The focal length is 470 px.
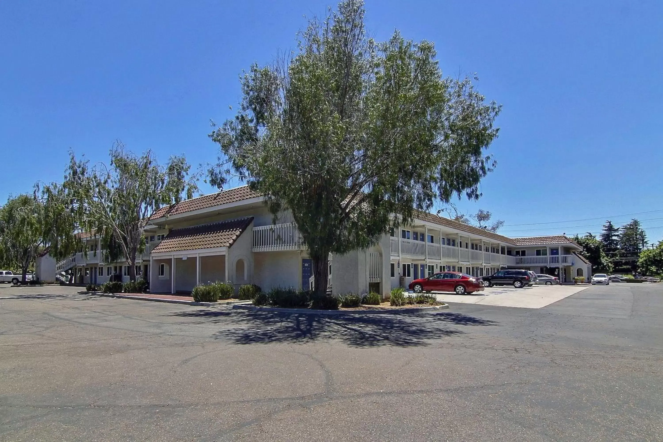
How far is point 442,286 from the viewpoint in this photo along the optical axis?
3136cm

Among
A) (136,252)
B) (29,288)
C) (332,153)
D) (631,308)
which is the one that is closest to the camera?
(332,153)

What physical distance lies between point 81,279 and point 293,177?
4179 cm

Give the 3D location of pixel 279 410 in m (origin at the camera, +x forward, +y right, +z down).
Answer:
(5.72, -0.64, 2.32)

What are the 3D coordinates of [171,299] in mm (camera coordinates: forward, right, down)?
(23125, -7941, 3913)

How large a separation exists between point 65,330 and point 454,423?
1137cm

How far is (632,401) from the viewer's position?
620 cm

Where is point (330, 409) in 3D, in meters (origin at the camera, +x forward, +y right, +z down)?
(5.76, -0.01, 2.33)

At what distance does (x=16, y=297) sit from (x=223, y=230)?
44.1 feet

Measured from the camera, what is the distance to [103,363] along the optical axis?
8422 millimetres

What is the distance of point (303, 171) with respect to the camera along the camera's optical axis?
16453mm

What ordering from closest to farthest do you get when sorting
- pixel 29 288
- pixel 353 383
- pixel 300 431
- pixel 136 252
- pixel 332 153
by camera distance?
1. pixel 300 431
2. pixel 353 383
3. pixel 332 153
4. pixel 136 252
5. pixel 29 288

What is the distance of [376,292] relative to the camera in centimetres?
2247

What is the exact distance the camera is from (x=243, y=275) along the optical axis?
26031 mm

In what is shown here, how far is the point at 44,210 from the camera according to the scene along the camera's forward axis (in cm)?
2973

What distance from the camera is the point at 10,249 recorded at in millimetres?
48188

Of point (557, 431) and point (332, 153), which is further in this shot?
point (332, 153)

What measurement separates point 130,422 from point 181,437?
87 centimetres

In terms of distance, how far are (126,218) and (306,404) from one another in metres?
27.6

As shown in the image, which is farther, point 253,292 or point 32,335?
point 253,292

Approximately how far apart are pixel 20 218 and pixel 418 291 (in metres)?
26.6

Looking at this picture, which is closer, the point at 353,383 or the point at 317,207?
the point at 353,383

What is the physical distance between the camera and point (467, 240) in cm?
4678
